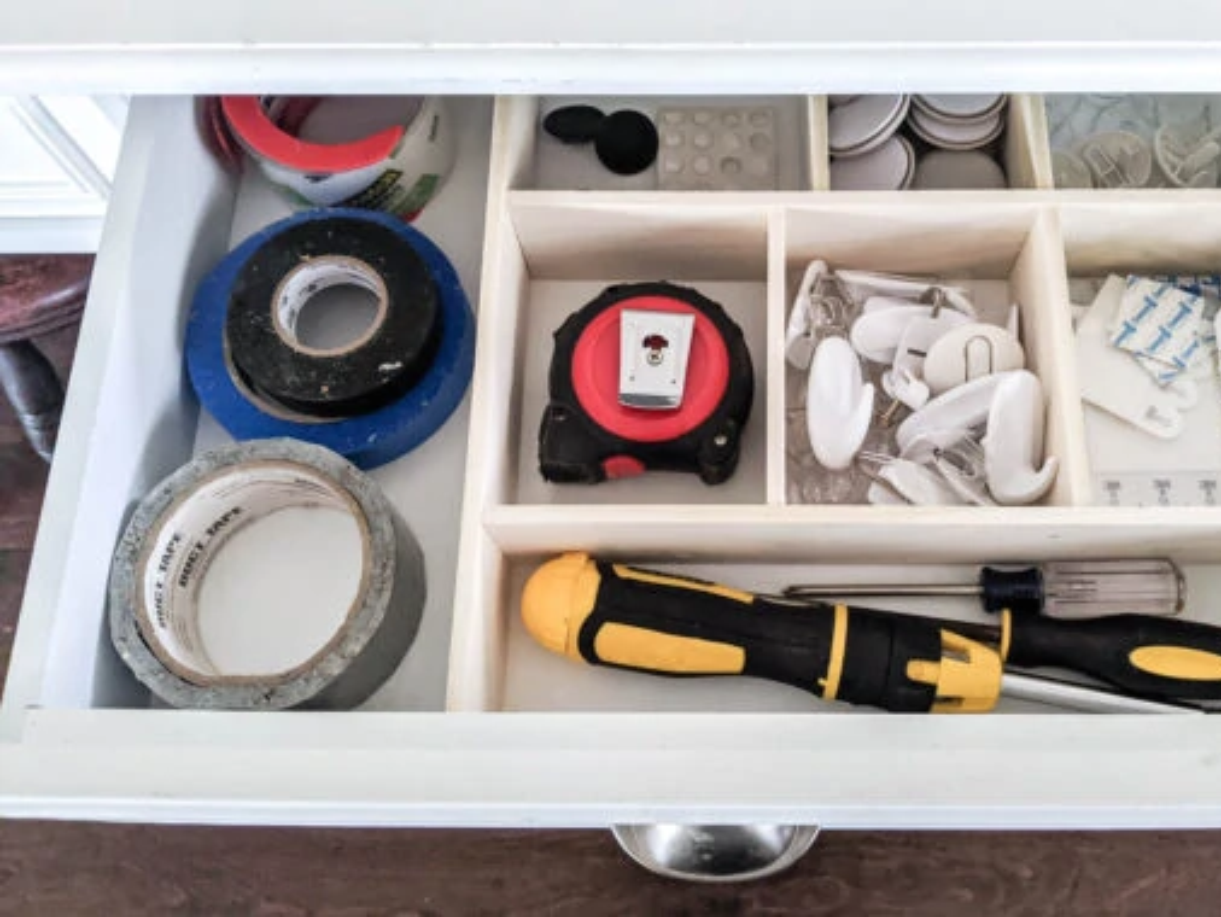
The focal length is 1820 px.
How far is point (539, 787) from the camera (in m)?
0.566
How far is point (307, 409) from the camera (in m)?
0.652
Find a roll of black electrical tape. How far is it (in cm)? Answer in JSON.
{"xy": [351, 360], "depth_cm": 64.8}
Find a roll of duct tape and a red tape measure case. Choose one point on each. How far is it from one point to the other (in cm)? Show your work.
Roll of duct tape: pixel (203, 536), depth ≈ 64.3 cm
Red tape measure case: pixel (643, 433), depth ≈ 65.9 cm
Gap across the image ≈ 15.9 cm
Depth gap = 65.9 - 64.3 = 1.6 cm
Distance = √(gap across the image² + depth gap²) = √(15.9² + 1.6²) = 16.0 cm
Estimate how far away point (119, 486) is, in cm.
63.3
